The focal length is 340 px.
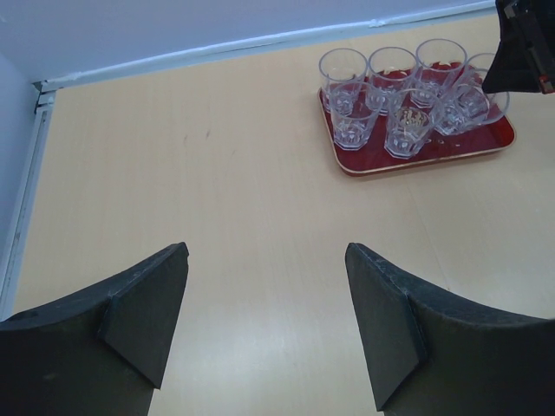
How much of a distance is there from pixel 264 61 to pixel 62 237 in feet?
1.321

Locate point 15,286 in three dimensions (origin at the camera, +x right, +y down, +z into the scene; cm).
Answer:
(-33.7, 9.4, 42.8)

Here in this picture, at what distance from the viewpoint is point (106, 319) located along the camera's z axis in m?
0.081

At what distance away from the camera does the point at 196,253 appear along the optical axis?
1.356 feet

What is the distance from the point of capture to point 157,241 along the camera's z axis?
16.71 inches

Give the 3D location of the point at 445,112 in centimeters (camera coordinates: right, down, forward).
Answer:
(23.1, -14.1, 47.1)

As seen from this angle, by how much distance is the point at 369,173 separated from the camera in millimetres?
440

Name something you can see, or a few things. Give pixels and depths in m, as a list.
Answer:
- tray (416, 165): 0.440 m

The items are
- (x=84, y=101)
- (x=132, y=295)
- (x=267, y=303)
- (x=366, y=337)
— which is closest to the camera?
(x=132, y=295)

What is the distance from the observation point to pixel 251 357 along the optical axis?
35.6 cm

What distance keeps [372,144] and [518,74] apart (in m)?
0.175

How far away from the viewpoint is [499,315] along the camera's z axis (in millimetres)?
69

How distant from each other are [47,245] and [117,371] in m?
0.434

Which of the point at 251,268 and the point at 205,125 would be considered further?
the point at 205,125

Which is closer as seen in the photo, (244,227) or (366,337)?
(366,337)

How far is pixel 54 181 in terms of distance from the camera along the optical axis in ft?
1.575

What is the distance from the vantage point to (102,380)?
79mm

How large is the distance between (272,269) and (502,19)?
334 millimetres
